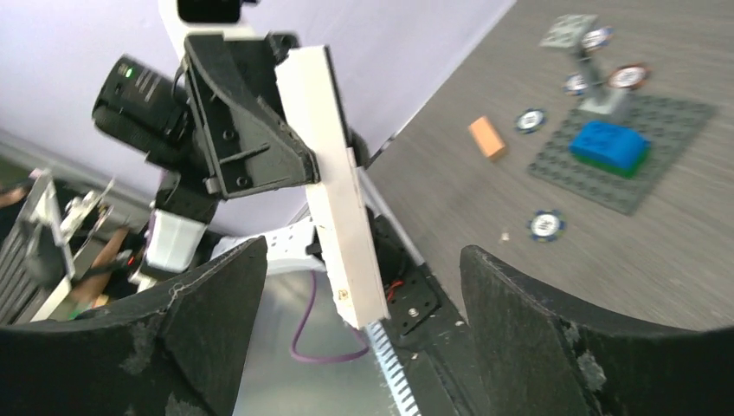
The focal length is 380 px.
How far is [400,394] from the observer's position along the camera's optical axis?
44.7 centimetres

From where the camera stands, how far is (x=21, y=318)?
0.651 metres

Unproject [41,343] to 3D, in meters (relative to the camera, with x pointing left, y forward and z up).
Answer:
(0.043, 0.048, -0.017)

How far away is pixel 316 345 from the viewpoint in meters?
0.592

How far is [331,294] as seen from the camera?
0.623 metres

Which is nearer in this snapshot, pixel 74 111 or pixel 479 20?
pixel 74 111

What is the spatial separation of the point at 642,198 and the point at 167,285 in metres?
0.411

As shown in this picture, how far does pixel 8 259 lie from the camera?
0.654 m

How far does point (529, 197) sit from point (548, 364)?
0.403 meters

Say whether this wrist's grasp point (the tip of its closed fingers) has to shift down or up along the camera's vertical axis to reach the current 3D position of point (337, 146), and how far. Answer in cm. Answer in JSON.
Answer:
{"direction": "up", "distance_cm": 4.8}

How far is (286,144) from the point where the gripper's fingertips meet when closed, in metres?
0.073

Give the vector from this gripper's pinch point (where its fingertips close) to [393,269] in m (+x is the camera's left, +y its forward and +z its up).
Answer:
(-0.036, 0.355, -0.065)

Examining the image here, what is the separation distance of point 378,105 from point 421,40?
141 millimetres

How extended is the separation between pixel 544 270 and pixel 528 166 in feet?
0.438

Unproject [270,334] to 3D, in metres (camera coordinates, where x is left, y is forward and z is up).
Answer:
(0.184, 0.696, -0.233)

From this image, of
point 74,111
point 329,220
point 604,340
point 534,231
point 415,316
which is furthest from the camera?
point 74,111

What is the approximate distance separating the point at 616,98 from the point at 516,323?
1.272 feet

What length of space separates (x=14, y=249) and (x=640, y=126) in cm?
92.4

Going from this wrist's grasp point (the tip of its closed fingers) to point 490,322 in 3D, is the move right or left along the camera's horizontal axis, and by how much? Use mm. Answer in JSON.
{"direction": "right", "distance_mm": 40}

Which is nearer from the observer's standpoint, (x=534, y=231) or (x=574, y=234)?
(x=574, y=234)

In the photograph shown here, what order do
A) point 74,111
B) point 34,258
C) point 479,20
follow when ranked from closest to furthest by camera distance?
point 34,258 < point 74,111 < point 479,20

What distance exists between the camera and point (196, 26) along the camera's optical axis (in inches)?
9.44

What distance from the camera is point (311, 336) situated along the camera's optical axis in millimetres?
610

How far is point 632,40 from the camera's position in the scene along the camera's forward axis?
44.2cm

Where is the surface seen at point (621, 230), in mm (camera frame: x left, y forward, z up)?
(-246, 361, -21)

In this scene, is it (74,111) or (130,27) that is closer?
(130,27)

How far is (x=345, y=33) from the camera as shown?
63.9cm
